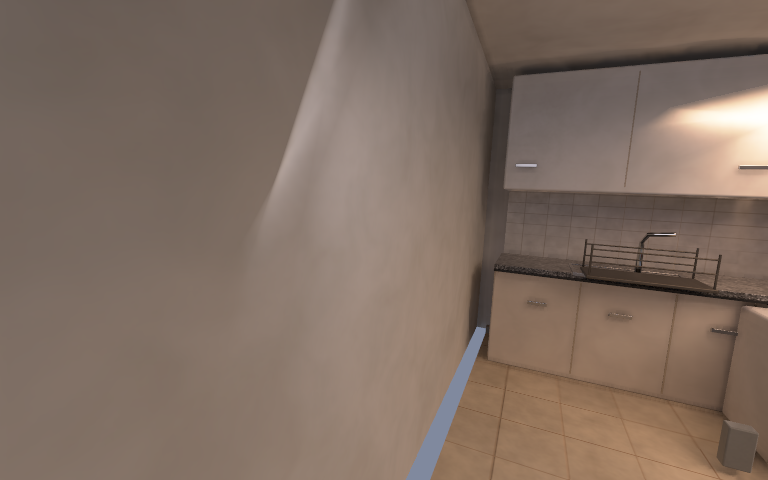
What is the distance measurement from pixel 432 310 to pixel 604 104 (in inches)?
89.21

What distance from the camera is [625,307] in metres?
2.807

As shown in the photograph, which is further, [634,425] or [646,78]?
[646,78]

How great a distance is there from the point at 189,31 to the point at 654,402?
3.640m

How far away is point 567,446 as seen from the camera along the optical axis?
86.34 inches

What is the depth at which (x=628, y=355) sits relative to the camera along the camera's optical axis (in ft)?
9.296

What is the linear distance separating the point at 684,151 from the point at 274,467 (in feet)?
11.055

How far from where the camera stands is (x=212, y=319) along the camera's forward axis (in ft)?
2.013

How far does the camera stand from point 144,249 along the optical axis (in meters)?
0.494

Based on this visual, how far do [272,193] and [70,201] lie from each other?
346mm

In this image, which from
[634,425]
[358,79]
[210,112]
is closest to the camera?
[210,112]

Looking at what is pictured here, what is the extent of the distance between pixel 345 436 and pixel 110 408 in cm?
83.4

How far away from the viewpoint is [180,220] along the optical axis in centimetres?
54.1

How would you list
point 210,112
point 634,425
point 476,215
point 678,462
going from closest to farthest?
point 210,112
point 678,462
point 634,425
point 476,215

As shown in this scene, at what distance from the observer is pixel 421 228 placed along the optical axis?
171.8 cm

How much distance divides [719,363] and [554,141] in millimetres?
2099

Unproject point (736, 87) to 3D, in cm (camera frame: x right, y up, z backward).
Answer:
(253.8, 109.8, -249.7)

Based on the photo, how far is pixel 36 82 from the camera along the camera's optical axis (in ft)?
1.225

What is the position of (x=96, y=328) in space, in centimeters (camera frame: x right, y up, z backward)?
(-37.1, -11.4, -44.8)

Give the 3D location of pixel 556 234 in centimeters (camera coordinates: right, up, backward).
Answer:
(176.8, 5.6, -355.5)

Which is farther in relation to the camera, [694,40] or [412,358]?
[694,40]

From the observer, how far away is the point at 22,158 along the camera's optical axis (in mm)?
369
